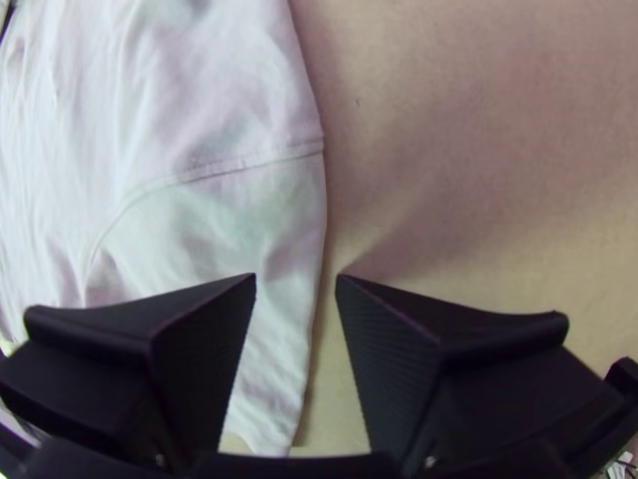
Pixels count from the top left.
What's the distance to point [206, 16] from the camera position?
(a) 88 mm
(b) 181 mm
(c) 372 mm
(a)
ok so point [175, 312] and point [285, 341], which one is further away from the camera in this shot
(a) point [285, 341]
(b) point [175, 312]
(a)
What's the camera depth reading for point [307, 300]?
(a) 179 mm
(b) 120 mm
(b)
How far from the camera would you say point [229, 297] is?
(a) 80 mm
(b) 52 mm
(a)
